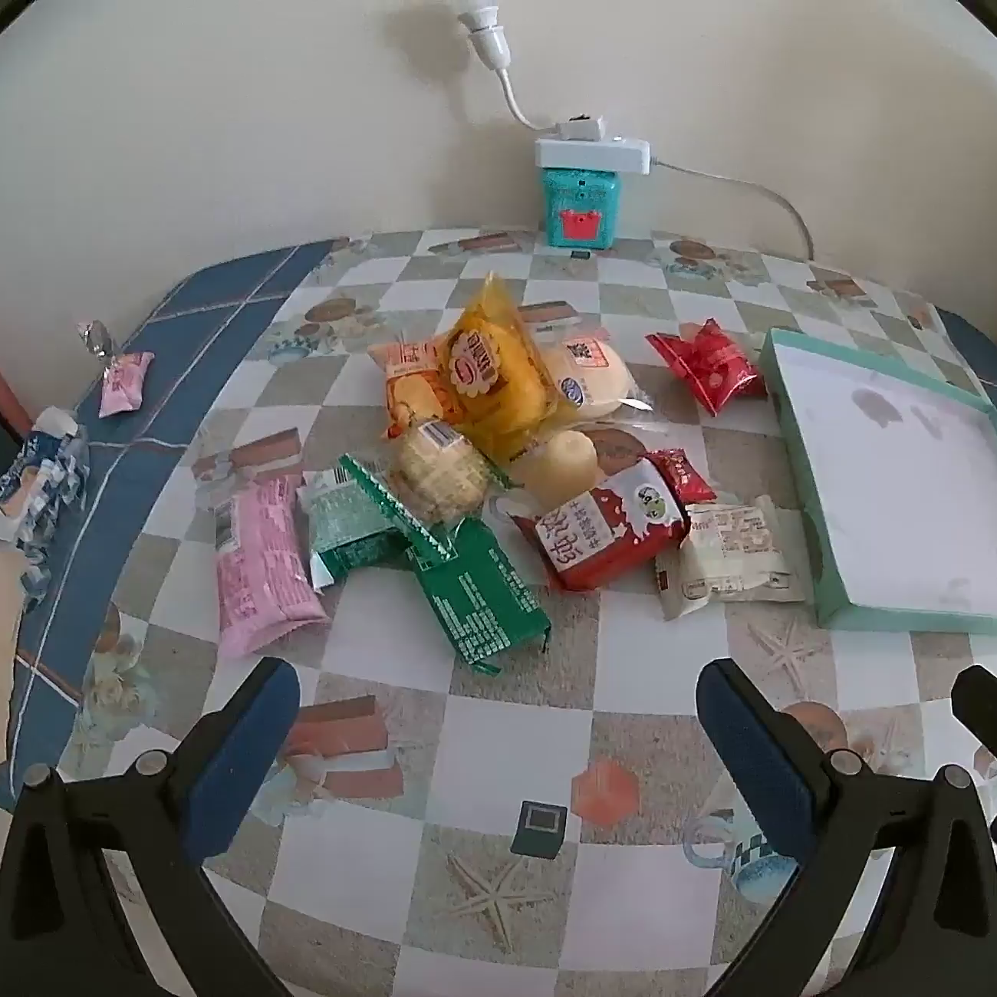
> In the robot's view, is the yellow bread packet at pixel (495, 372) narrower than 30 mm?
No
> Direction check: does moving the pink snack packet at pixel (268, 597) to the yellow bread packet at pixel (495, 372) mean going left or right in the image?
Right
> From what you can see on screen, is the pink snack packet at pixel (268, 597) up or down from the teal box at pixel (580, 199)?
Down
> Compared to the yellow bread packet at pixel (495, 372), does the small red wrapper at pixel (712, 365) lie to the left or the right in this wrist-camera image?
Right
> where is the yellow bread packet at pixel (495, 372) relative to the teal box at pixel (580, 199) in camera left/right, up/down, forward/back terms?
Left 85 mm / down 245 mm / back 137 mm
